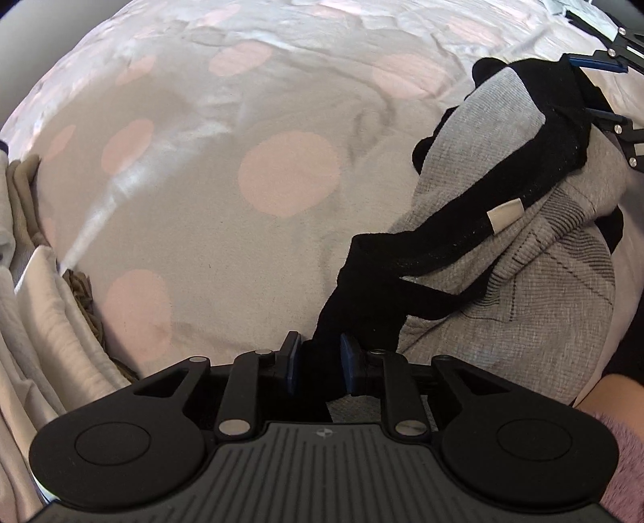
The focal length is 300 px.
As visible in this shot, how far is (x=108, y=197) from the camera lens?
0.222 metres

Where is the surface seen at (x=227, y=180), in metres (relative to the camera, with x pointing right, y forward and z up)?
(-0.071, 0.206, 0.065)

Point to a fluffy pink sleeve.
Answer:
[623, 463]

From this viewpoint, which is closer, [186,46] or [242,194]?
[242,194]

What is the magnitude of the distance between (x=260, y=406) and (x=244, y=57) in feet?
1.084

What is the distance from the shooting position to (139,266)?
0.642 feet

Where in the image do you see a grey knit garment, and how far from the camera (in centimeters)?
[524, 261], 11.8 centimeters

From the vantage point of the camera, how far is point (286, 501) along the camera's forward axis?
1.58 inches

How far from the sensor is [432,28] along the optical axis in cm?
24.5

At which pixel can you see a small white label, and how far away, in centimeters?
[504, 216], 11.9 centimeters

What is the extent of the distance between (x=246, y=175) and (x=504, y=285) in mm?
180

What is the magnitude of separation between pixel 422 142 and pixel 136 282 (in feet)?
0.757

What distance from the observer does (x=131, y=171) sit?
226 millimetres

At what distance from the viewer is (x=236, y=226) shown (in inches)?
7.64

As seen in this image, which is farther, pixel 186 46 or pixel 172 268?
pixel 186 46

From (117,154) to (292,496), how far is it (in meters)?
0.325

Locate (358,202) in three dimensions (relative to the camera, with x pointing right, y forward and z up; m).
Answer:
(0.022, 0.188, 0.042)

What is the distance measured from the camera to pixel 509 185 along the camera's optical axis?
4.77 inches

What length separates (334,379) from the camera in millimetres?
134

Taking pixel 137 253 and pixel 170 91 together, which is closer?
pixel 137 253

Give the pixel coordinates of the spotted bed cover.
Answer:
(281, 173)
